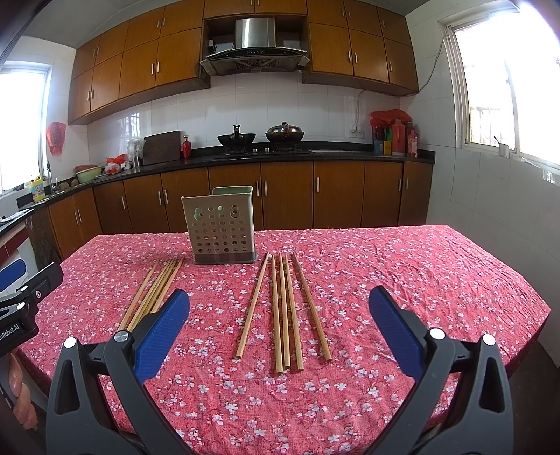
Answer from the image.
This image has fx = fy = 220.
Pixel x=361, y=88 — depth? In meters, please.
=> 1.759 meters
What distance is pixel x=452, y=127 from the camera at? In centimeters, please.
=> 122.4 centimeters
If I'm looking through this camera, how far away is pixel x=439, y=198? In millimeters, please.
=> 1544 millimeters
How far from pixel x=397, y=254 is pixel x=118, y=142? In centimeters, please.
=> 261.7 centimeters
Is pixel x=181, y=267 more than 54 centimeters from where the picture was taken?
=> no
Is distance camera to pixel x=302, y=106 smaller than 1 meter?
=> no
